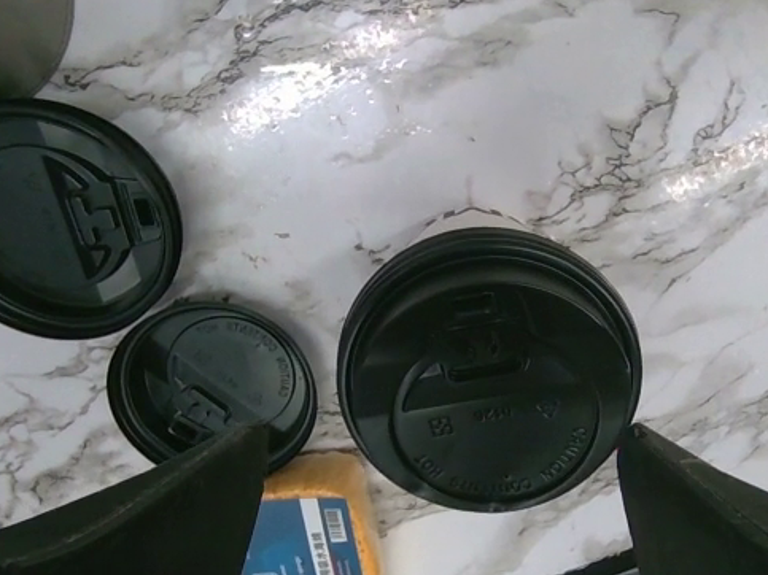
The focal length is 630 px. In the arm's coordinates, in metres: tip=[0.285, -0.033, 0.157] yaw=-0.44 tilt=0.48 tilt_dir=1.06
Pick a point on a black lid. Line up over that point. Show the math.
Black lid: at (69, 234)
Going straight down, the gripper lands at: (440, 385)
Gap right in the picture ≈ -0.149 m
Gap up in the picture ≈ 0.024 m
Picture right, in the arm's axes = (cos(yaw), sin(yaw)) = (cos(-0.44), sin(-0.44)) = (0.905, -0.426)
Picture up, in the arm's axes = (-sin(yaw), cos(yaw)) = (0.426, 0.905)
Move = gap right × picture right + gap up × picture up = -0.149 × (0.905, -0.426) + 0.024 × (0.426, 0.905) = (-0.125, 0.085) m
Target = tip + move = (0.285, -0.033) + (-0.125, 0.085) = (0.160, 0.052) m
Length of the move = √((-0.125)² + 0.085²) = 0.151 m
Already lined up (within 0.02 m)? 0.151 ≥ 0.02, so no
